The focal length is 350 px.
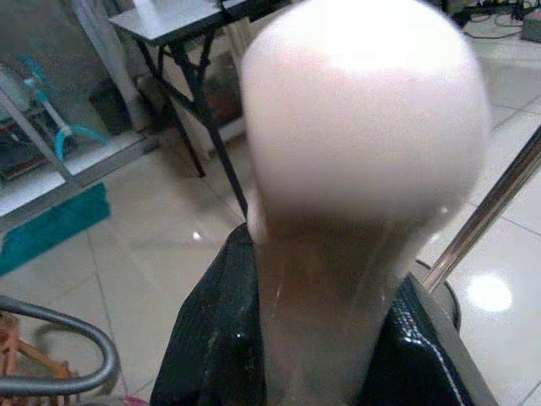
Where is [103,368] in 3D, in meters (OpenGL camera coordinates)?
(-0.423, -0.414, -0.859)

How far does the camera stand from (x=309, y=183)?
0.211 feet

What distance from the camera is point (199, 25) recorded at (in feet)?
2.255

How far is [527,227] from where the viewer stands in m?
0.869

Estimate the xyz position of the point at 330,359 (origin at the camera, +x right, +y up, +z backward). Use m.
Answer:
(0.010, -0.027, -0.060)

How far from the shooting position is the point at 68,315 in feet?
3.333

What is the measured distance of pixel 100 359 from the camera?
3.070 ft

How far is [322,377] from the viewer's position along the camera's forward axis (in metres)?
0.062

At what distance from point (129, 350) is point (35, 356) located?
0.226 metres

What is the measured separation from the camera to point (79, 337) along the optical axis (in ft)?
3.299

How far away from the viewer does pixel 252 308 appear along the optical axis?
5.9 centimetres

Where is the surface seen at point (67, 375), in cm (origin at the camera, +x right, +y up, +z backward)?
(-53.9, -45.2, -90.2)

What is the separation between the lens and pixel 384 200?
0.064 meters
